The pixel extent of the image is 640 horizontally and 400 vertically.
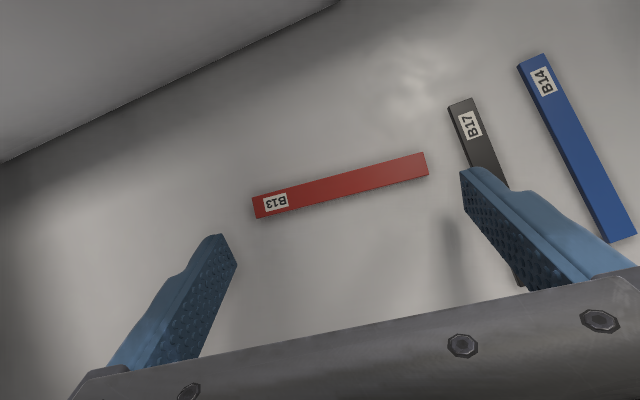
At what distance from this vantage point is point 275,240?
0.190 m

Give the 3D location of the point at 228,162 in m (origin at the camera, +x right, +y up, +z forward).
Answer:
(-0.056, 0.023, 0.198)

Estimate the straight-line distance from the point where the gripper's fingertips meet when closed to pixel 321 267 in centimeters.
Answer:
4.4

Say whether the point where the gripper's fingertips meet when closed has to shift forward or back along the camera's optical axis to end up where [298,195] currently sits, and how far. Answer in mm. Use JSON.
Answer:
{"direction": "forward", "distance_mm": 33}

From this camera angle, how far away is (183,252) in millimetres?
200

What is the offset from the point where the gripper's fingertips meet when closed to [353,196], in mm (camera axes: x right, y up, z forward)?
(10, 12, 32)

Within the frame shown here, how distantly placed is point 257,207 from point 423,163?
0.315ft

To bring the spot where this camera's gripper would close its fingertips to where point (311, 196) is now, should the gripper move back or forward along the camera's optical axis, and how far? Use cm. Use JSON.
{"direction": "forward", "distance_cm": 3.2}

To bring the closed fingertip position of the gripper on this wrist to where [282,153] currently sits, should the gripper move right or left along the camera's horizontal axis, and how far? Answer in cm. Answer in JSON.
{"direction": "left", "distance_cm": 3.1}

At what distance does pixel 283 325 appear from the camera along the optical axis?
0.186 metres

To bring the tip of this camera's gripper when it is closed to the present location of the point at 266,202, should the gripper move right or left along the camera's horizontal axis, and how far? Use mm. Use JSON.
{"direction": "left", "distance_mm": 40}

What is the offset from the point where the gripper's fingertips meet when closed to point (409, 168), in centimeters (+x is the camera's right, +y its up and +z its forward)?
(3.9, 2.7, 2.3)

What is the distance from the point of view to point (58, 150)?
0.722 feet

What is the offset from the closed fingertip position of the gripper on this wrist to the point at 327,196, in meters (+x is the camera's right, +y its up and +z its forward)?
(-0.005, 0.012, 0.030)

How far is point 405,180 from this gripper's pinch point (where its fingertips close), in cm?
4.8

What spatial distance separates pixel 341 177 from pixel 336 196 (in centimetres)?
1.1

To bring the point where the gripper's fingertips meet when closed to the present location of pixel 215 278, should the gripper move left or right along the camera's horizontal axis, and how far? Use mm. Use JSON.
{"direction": "left", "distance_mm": 54}

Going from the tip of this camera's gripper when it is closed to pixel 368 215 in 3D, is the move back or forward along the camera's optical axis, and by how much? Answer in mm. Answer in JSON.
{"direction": "forward", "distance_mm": 30}

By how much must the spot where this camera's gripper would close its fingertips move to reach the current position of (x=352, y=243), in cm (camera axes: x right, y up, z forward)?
(0.9, -1.4, 3.0)
